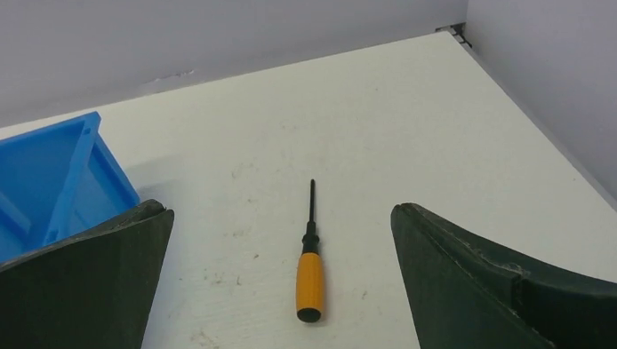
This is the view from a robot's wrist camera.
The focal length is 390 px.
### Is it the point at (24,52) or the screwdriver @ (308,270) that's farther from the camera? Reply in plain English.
Farther: the point at (24,52)

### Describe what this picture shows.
Two dark gripper fingers are open over a pale table with an orange-handled screwdriver lying on it and a blue container at the left edge.

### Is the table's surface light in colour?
Yes, it's whitish.

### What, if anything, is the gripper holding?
Nothing.

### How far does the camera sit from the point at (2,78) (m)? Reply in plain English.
I'd say 0.590 metres.

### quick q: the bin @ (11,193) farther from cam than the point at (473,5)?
nope

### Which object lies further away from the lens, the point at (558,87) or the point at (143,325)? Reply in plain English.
The point at (558,87).

